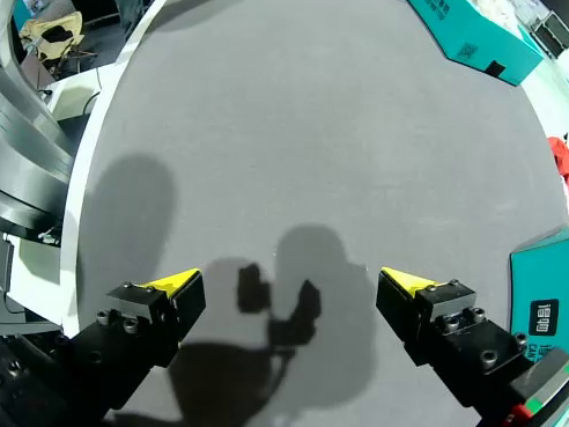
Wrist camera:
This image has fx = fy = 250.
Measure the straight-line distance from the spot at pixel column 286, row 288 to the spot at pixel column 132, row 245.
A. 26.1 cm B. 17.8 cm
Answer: B. 17.8 cm
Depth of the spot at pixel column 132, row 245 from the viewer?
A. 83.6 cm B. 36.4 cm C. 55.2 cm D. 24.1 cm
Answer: D. 24.1 cm
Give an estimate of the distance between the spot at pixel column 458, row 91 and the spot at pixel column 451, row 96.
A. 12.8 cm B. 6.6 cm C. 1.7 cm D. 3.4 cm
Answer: D. 3.4 cm
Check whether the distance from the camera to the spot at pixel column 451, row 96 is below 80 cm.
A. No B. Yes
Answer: B. Yes
